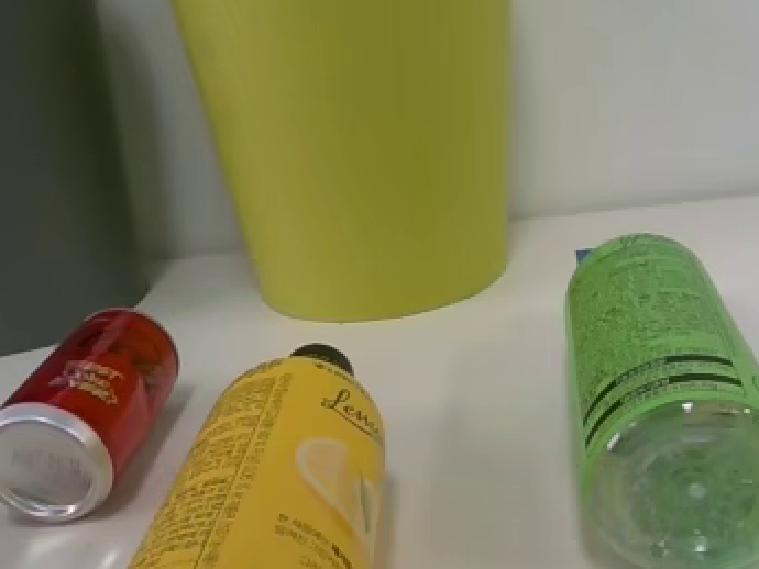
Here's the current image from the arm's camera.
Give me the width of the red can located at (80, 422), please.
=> 5.4 cm.
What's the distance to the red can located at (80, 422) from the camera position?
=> 32.6 cm.
